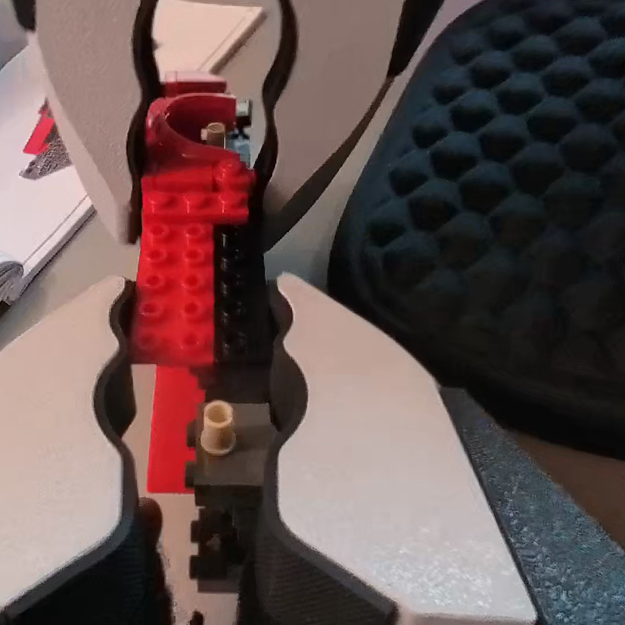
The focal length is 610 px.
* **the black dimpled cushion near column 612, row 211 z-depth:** 18.7 centimeters
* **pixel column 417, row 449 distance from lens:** 8.7 centimeters
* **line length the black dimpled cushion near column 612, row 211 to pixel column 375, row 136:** 9.1 centimeters
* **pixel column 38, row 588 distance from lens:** 6.1 centimeters
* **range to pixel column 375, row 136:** 24.5 centimeters
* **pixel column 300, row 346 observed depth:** 10.4 centimeters
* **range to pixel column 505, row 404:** 16.6 centimeters
